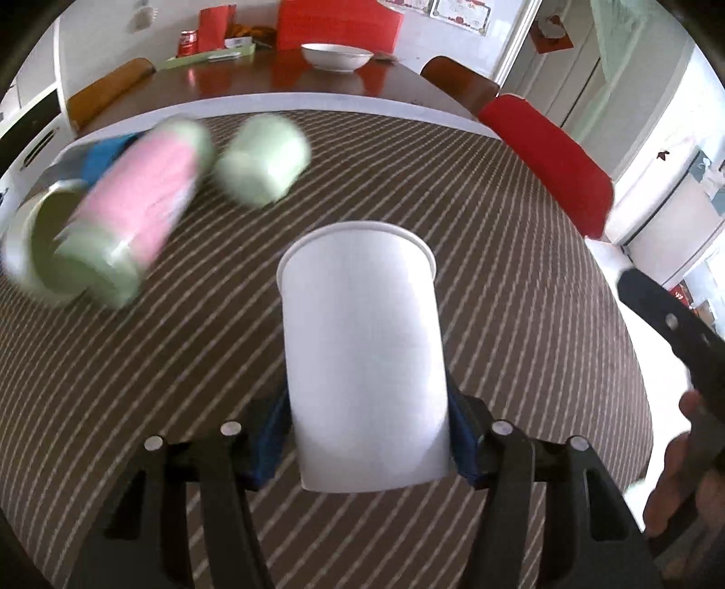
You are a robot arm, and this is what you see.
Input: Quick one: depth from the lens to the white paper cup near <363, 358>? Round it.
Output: 8 centimeters.
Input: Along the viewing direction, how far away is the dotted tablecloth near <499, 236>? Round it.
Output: 24 centimeters.
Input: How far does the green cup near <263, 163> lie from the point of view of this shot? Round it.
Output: 16 centimeters.
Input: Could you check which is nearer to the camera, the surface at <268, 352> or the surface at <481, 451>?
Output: The surface at <481, 451>.
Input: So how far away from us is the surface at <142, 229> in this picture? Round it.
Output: 11 centimeters.
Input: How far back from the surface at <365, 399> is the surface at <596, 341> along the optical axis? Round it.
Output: 13 centimeters.
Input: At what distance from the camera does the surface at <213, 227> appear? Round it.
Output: 18 centimeters.
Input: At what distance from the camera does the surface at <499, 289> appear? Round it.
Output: 21 centimeters.
